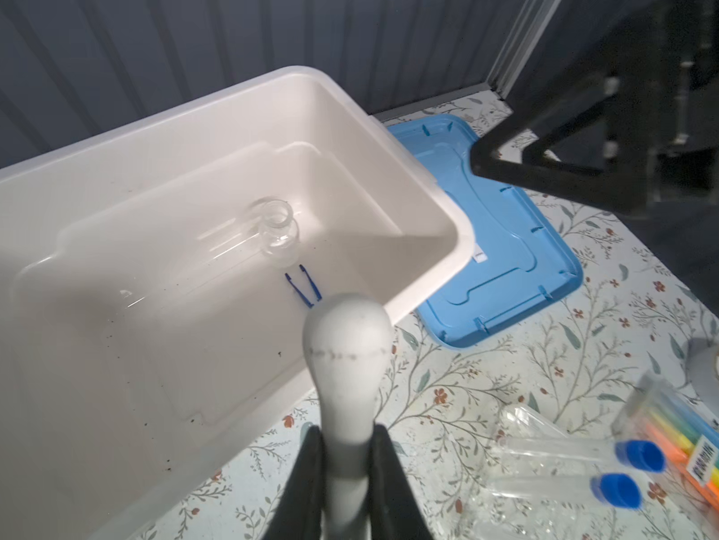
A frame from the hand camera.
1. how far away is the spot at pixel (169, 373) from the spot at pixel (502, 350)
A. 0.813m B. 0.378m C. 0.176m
B
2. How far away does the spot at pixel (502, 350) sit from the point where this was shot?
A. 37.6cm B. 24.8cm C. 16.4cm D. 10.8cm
A
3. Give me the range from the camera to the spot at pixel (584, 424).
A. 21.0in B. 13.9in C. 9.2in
B
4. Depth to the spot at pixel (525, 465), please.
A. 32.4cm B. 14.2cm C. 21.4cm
A
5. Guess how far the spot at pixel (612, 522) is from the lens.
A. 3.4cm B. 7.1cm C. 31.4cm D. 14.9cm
C
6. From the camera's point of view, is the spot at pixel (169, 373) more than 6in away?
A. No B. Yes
B
